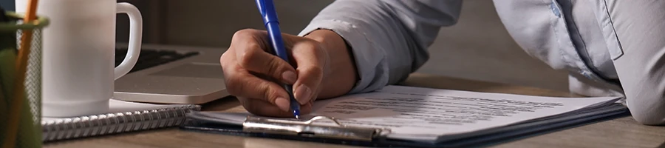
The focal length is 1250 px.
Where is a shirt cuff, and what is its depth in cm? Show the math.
Pixel: (360, 52)
Edge pixels: (326, 20), (386, 84)
Size in pixels = sqrt((386 - 326)^2 + (84 - 20)^2) = 88 px
Actual size ≈ 9.0 cm
Distance = focal length * actual size / size in pixels = 1250 * 9.0 / 88 = 127.8 cm
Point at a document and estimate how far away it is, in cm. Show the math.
Pixel: (447, 112)
Edge pixels: (193, 115), (624, 109)
Size in pixels = sqrt((624 - 193)^2 + (115 - 109)^2) = 431 px
Actual size ≈ 37.5 cm
Distance = focal length * actual size / size in pixels = 1250 * 37.5 / 431 = 108.8 cm
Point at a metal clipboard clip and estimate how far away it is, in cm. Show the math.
Pixel: (310, 128)
Edge pixels: (242, 123), (389, 131)
Size in pixels = sqrt((389 - 242)^2 + (131 - 123)^2) = 147 px
Actual size ≈ 11.6 cm
Distance = focal length * actual size / size in pixels = 1250 * 11.6 / 147 = 98.6 cm
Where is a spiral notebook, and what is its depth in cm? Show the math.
Pixel: (117, 120)
Edge pixels: (43, 130), (199, 108)
Size in pixels = sqrt((199 - 43)^2 + (130 - 108)^2) = 158 px
Actual size ≈ 12.7 cm
Distance = focal length * actual size / size in pixels = 1250 * 12.7 / 158 = 100.5 cm
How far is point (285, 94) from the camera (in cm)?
105.4
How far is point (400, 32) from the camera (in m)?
1.43
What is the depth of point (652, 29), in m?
1.12
